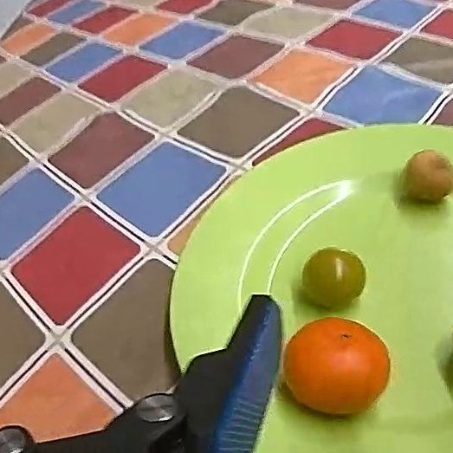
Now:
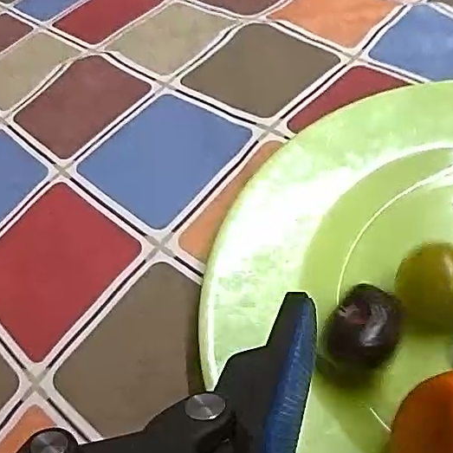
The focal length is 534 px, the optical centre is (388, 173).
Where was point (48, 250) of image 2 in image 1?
[72, 252]
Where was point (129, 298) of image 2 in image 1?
[129, 282]
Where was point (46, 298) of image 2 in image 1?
[69, 283]
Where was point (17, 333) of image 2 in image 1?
[46, 307]
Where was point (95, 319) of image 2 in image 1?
[104, 296]
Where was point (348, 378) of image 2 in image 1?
hidden
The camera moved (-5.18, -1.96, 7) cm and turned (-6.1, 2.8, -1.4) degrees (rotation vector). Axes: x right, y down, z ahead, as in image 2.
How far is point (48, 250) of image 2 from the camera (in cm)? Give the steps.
In image 1: (72, 252)
Lens distortion: too large to triangulate
Estimated depth ≈ 19.1 cm
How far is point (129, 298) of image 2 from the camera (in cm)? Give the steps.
In image 1: (129, 282)
Lens distortion: too large to triangulate
Estimated depth ≈ 18.0 cm
